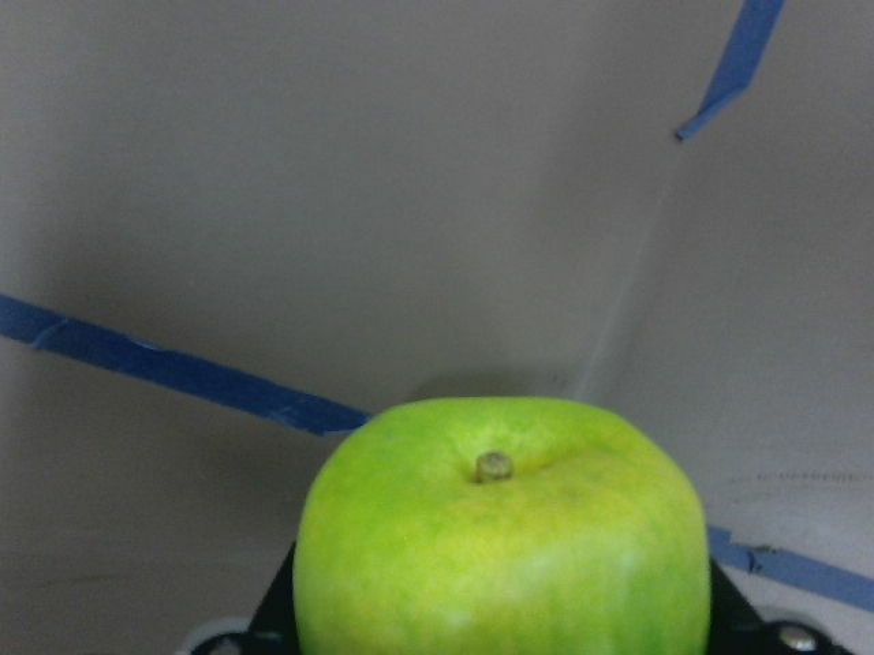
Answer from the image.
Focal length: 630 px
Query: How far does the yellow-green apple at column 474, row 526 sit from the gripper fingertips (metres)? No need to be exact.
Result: 0.06 m
